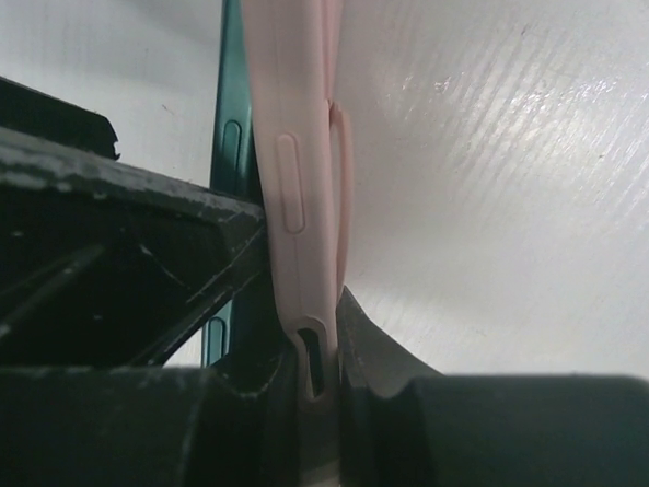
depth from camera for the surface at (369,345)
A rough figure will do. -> 9 centimetres, roughly.
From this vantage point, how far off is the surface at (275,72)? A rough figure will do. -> Roughly 6 centimetres.
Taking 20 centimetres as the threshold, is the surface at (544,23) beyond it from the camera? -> Nope
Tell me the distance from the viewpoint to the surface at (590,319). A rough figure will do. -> The camera is 15 centimetres from the surface at (590,319).
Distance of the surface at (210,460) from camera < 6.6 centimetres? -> Yep
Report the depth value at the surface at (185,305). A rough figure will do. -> The depth is 7 centimetres.
